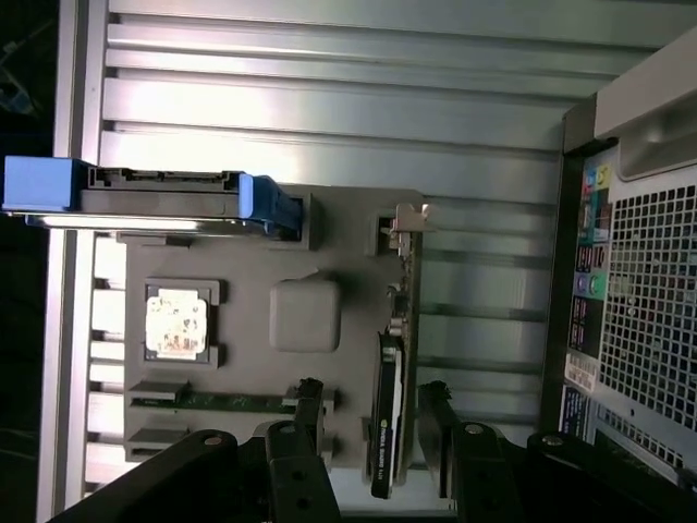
**Question:** Quick check: how far is the point at <570, 148> from the point at <528, 329> (inches)?
**Answer:** 5.2 inches.

**Question:** Okay, how far behind the point at <104, 57> does the point at <21, 143> sit (inches)?
**Answer:** 33.8 inches.

**Question:** From the camera's point of view, is the gpu seen at <389, 381> more than 20 inches away?
**Answer:** No.

**Question:** how far away is the gpu seen at <389, 381> from the point at <21, 143>
Report lengths in inches.
**Answer:** 54.6 inches.

**Question:** Depth estimate for the point at <528, 329>, please. Report lengths in inches.
**Answer:** 12.5 inches.

